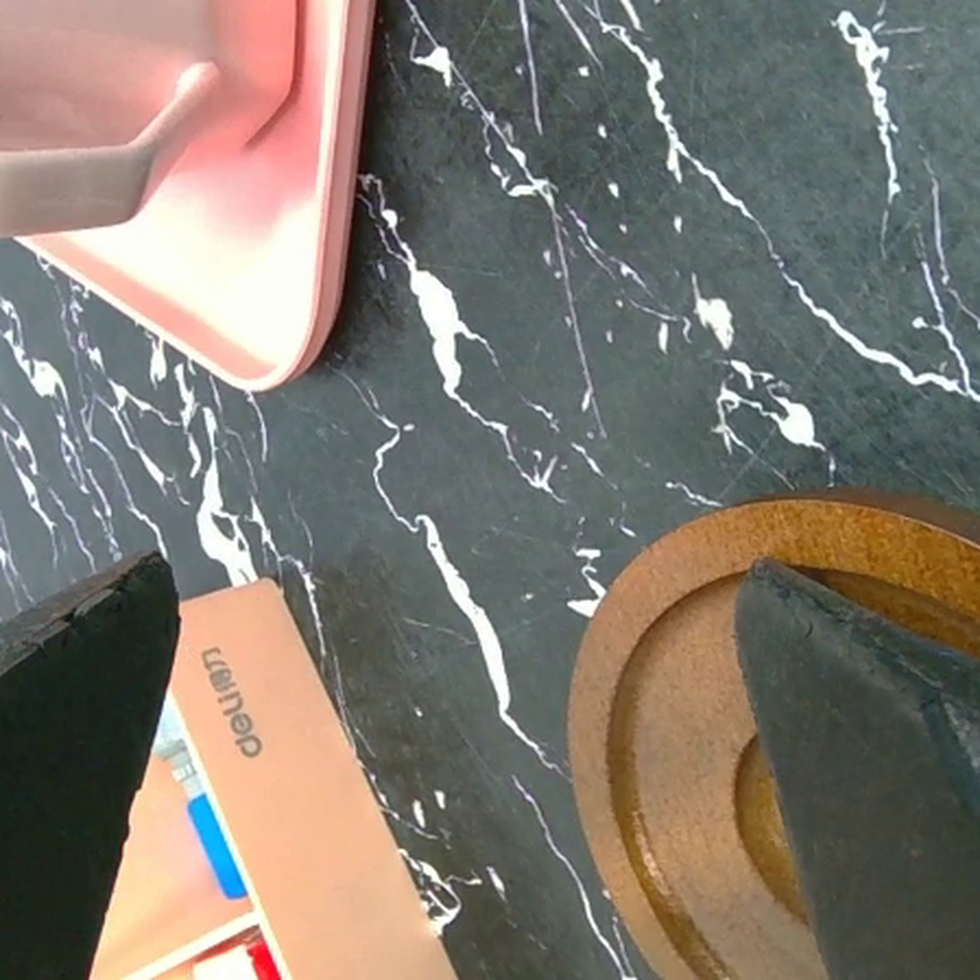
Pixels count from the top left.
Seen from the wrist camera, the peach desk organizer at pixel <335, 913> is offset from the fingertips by 3.2cm to the left.
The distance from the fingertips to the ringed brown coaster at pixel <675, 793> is 6.2cm.
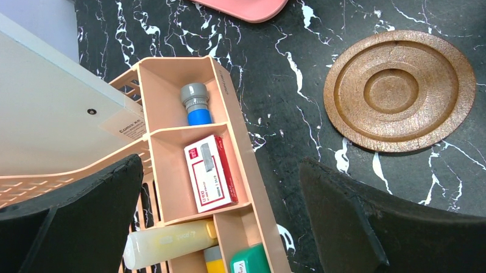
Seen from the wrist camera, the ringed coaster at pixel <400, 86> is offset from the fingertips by 15.3cm to the right.
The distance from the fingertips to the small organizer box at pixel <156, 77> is 17.4cm.
